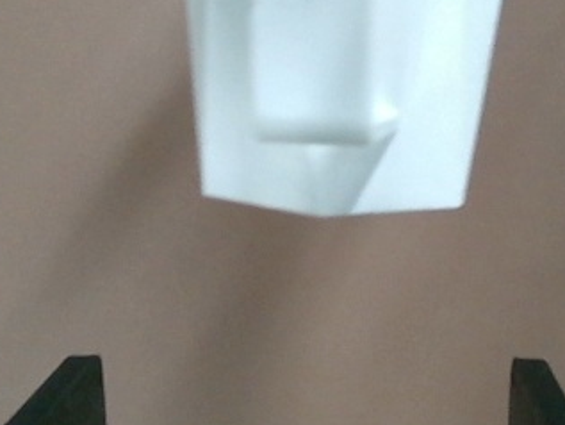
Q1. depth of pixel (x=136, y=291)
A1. 59.8 cm

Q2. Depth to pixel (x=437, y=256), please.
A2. 62.8 cm

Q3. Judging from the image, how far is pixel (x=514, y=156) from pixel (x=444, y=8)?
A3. 46.7 cm

